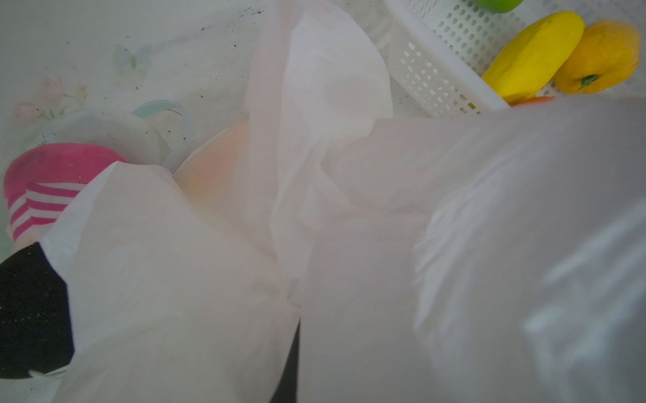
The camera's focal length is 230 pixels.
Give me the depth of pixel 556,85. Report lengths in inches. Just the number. 11.3
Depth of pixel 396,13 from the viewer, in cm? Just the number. 17.4
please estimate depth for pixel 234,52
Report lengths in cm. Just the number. 27.8
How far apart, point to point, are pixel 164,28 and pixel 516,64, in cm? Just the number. 40.2
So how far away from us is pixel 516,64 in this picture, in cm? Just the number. 23.7
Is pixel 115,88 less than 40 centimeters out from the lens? Yes.
